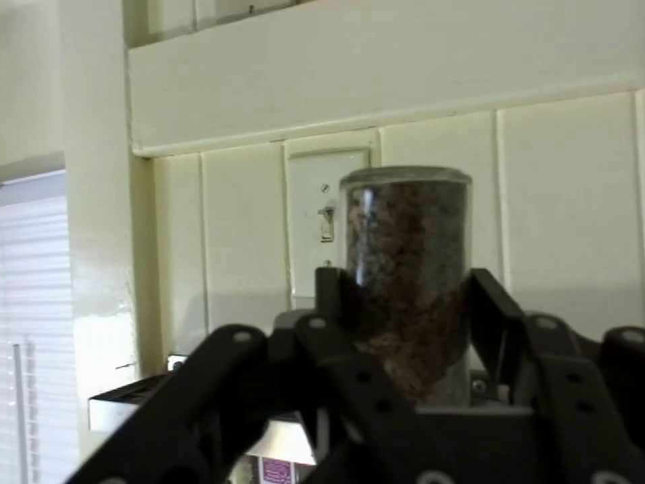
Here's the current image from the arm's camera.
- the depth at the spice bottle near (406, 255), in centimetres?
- approx. 14.7cm
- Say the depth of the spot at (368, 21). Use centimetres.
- approx. 36.1cm
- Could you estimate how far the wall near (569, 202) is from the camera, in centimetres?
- approx. 32.6cm
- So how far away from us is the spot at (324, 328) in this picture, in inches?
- approx. 4.8in
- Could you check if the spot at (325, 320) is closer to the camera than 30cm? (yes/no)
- yes
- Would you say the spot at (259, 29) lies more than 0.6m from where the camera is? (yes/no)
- no
